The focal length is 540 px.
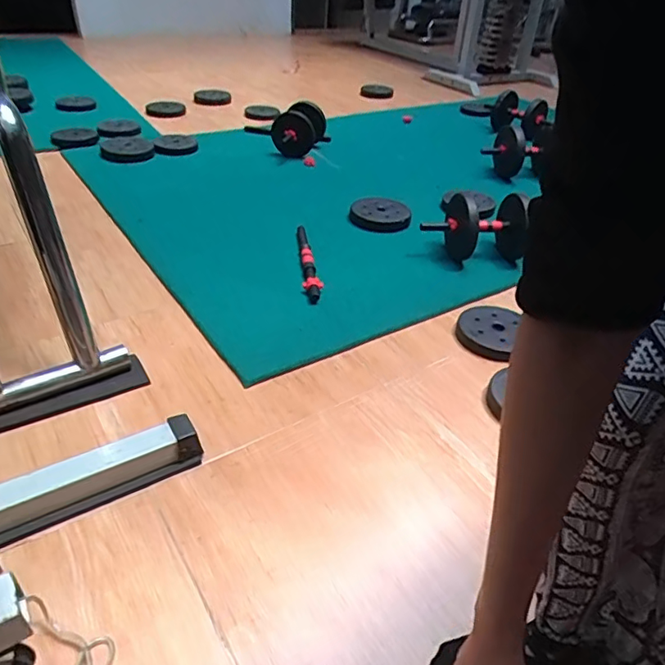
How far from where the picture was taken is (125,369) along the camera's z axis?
105.7 cm

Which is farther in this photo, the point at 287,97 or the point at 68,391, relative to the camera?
the point at 287,97

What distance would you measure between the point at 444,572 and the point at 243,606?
0.290m

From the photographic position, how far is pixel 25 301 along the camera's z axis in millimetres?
1242

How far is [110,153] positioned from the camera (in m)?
1.867

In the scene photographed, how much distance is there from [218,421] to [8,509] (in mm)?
357

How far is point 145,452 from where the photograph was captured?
0.855m

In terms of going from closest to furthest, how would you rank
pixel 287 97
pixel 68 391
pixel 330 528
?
pixel 330 528 → pixel 68 391 → pixel 287 97

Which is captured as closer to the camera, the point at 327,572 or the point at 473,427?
the point at 327,572

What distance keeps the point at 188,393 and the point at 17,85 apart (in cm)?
175.3

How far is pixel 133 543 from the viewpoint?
2.622 ft

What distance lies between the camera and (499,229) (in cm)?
145.7

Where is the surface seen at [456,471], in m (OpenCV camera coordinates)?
(0.215, 0.240, 0.932)

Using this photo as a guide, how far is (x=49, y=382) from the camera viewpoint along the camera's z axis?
0.985m

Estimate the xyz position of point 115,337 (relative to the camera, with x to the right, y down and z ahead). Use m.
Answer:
(-0.478, 0.010, 1.184)

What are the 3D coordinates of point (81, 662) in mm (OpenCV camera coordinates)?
(-305, 401, 653)

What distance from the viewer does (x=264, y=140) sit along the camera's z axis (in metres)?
1.960

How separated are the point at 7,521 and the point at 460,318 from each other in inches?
37.27

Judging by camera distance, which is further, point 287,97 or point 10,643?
point 287,97

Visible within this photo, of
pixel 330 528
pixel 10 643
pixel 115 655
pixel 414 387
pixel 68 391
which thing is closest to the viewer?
pixel 10 643

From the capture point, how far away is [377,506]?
0.883 meters

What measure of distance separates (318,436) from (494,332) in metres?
0.485

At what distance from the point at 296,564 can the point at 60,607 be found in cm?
31.5
